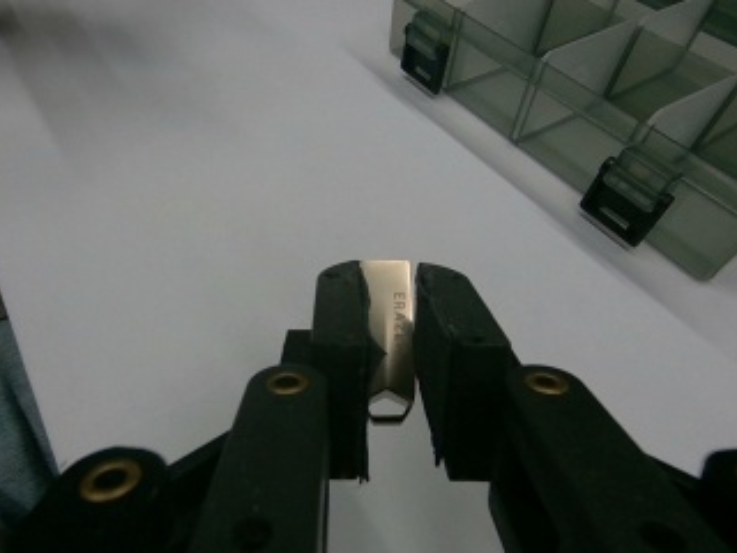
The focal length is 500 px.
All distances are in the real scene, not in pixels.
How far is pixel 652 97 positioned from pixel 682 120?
0.138ft

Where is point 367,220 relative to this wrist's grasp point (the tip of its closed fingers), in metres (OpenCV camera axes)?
(-0.005, -0.028, 0.084)

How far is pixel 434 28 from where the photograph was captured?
23.1 cm

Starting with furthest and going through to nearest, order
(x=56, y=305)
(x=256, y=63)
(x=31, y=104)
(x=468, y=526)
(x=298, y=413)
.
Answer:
(x=256, y=63)
(x=31, y=104)
(x=56, y=305)
(x=468, y=526)
(x=298, y=413)

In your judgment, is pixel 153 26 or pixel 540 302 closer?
pixel 540 302

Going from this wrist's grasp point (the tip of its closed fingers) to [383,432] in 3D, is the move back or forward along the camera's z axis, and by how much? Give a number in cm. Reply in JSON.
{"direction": "forward", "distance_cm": 3.1}

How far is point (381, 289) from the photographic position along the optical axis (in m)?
0.098

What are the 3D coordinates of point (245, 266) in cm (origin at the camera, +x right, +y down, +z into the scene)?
(-4.4, -0.4, 17.8)

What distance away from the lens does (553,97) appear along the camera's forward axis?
0.200 meters

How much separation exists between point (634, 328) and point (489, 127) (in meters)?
0.115

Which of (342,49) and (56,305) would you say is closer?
(56,305)

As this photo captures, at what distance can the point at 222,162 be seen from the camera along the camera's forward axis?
0.211 meters

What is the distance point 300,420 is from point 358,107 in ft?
0.682

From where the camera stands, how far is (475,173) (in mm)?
219

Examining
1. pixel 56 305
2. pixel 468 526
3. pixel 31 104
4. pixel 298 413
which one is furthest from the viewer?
pixel 31 104

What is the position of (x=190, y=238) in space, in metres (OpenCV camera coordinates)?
(-0.067, -0.014, 0.184)

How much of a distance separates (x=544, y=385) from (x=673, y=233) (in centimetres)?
14.7

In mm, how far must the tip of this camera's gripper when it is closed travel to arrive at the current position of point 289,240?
83

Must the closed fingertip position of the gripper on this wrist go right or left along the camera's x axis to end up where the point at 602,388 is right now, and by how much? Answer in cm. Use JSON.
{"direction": "right", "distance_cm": 6.9}

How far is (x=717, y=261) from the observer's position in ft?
0.587

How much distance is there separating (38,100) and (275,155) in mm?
120

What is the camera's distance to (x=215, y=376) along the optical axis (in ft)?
0.495

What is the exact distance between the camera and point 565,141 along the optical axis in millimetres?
207

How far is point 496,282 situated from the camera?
0.183 metres

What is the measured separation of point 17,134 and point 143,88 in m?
0.060

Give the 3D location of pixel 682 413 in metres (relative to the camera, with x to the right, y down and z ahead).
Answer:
(0.096, 0.042, 0.157)

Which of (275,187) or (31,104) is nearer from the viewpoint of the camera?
(275,187)
